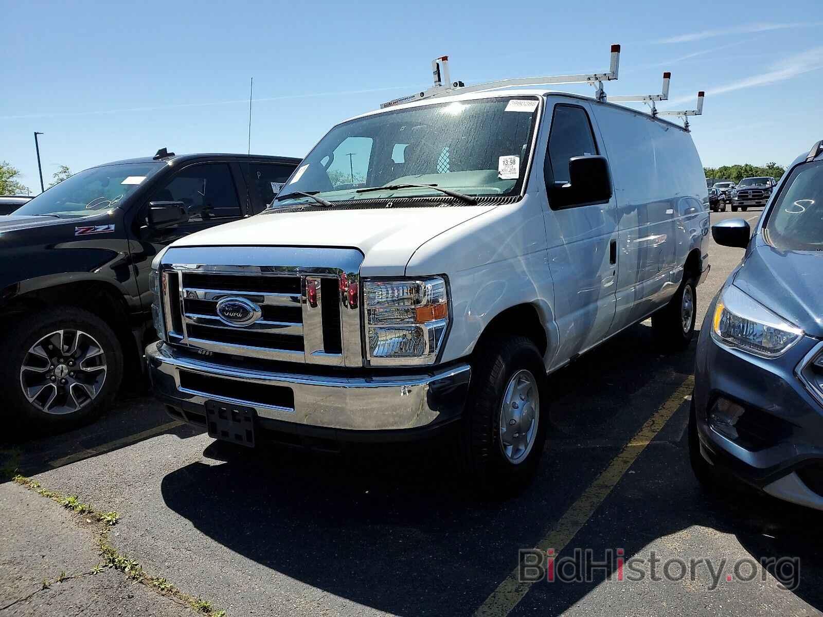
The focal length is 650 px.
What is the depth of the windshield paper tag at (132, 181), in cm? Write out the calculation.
Endpoints: (121, 184), (146, 177)
Real span ≈ 22.1 cm
Span in pixels = sqrt((146 - 121)^2 + (184 - 177)^2) = 26 px
Distance = focal length * real span / span in pixels = 650 * 22.1 / 26 = 552.5 cm
